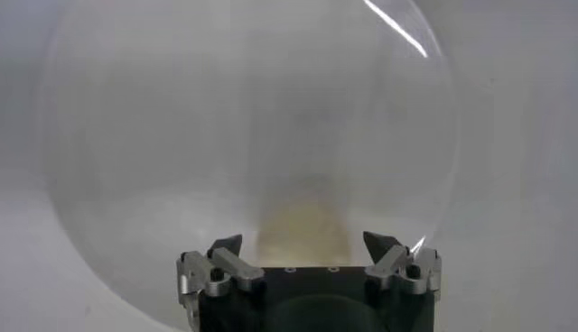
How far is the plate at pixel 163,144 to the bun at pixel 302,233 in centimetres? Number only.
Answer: 13.0
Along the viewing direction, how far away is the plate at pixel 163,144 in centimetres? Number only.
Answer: 22.5
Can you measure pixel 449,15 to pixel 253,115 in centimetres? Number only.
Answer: 19.7
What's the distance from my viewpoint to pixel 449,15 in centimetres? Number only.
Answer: 26.3
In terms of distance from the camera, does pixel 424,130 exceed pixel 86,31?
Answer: yes
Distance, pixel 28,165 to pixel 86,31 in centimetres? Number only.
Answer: 10.6
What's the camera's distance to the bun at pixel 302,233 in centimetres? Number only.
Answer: 24.8
